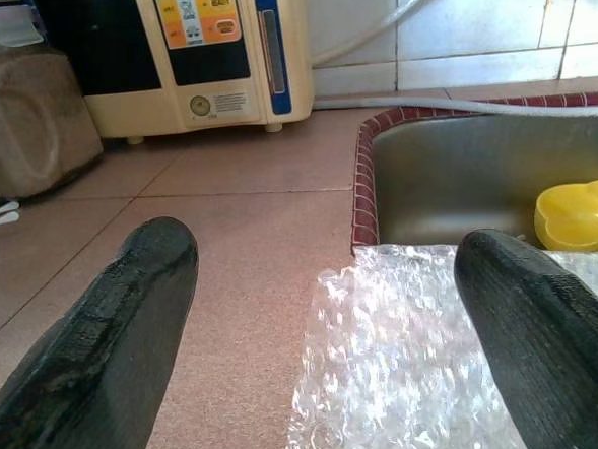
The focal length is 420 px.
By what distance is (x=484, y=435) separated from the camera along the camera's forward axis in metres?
0.107

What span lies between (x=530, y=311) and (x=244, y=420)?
0.388 ft

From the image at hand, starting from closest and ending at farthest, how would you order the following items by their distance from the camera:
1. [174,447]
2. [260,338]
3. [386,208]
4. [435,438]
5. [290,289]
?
[435,438] → [174,447] → [260,338] → [290,289] → [386,208]

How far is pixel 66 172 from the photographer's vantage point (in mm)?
365

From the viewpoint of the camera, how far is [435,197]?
1.601ft

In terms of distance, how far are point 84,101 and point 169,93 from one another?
0.081 metres

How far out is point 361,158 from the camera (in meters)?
0.359

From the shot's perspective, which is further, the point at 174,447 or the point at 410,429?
the point at 174,447

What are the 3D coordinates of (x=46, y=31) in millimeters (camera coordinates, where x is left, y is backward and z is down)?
(233, -373, -178)

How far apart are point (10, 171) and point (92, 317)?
1.116 feet

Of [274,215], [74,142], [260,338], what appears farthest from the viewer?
[74,142]

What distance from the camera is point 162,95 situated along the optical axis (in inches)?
15.38

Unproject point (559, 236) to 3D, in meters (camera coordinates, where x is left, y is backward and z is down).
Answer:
(-0.265, -0.411, 0.012)

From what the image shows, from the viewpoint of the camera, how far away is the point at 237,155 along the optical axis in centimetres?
39.2

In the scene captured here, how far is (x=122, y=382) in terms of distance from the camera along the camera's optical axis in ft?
0.206

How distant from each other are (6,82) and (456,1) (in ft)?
1.513

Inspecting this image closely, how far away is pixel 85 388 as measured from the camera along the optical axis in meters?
0.055

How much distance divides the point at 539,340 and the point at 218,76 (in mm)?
364

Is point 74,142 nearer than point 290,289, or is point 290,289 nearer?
point 290,289

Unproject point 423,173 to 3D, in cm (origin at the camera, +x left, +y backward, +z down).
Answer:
(-14.4, -47.3, -5.9)

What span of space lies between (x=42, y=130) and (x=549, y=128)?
497mm

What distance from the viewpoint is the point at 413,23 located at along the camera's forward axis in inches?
19.13
